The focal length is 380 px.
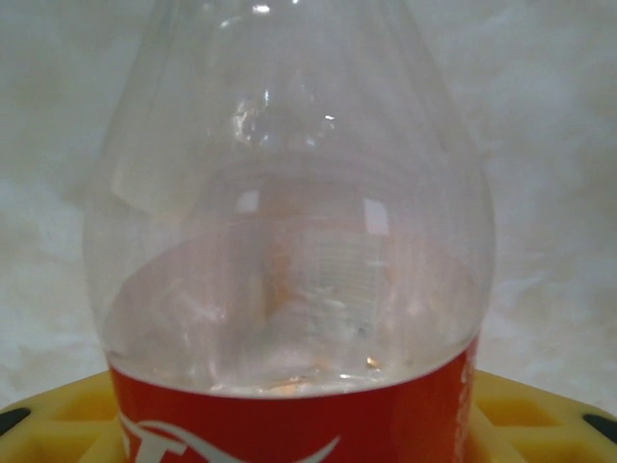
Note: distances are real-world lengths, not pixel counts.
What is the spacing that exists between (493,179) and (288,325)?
11.7 cm

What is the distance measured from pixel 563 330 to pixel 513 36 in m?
0.146

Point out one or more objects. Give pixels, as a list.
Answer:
- clear red-labelled plastic bottle (290,242)

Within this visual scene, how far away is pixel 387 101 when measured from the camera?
168mm

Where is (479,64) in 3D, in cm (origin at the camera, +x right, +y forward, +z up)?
(8.2, 17.3, 7.8)

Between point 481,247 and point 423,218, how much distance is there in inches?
1.31

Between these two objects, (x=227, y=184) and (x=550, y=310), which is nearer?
(x=227, y=184)

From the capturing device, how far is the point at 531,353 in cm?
18.9

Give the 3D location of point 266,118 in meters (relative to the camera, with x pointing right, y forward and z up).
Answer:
(-0.015, 0.163, 0.050)

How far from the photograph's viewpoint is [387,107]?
16.8 cm

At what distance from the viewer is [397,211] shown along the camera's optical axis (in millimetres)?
172

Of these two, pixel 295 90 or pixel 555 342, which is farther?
pixel 555 342

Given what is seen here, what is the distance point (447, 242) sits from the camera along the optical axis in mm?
178

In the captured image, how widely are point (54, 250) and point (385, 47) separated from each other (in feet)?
0.539

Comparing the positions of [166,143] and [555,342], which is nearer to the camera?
[166,143]

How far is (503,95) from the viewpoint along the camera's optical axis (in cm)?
17.6

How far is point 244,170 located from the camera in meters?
0.163

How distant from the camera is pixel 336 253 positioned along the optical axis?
0.170m
